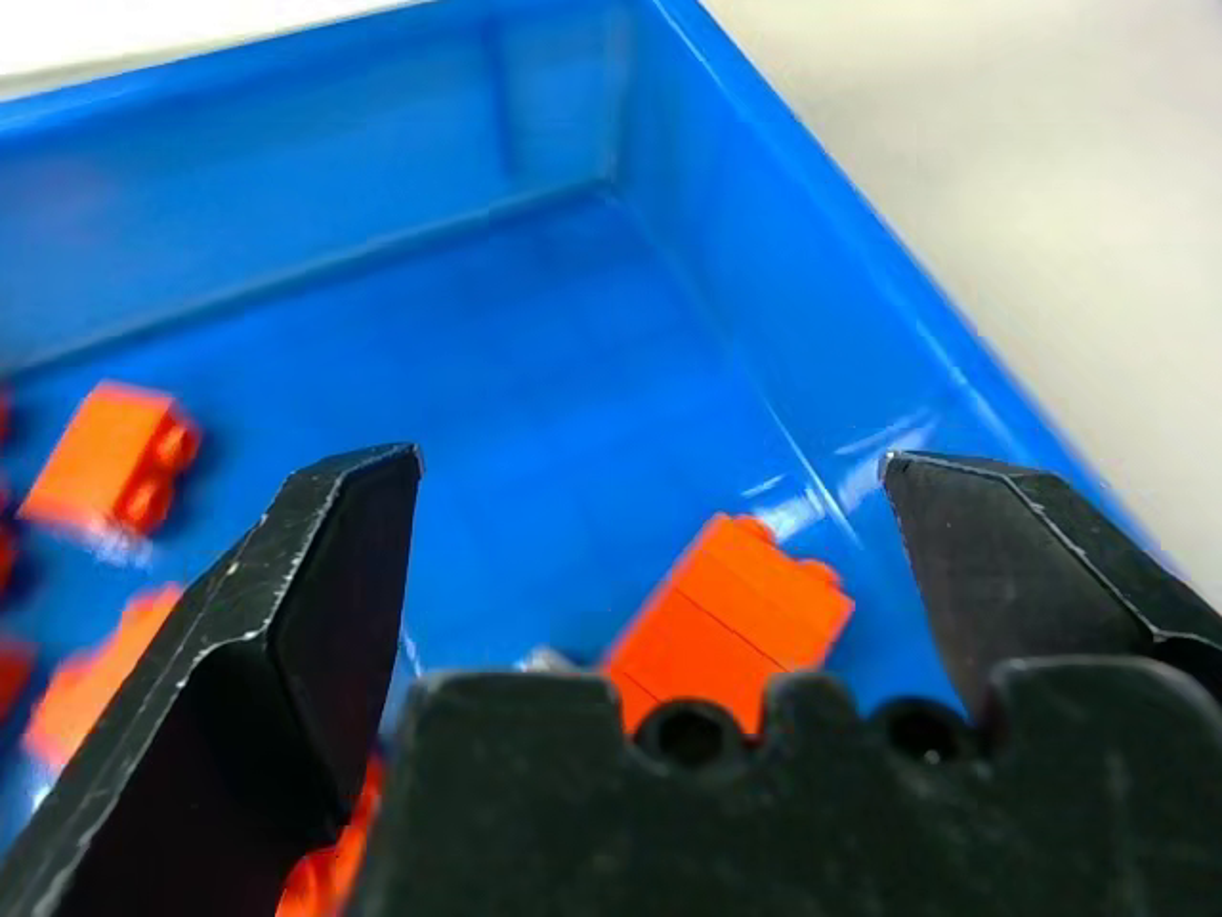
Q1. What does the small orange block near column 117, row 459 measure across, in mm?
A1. Around 25 mm across.

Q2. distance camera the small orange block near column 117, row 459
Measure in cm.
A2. Around 16 cm.

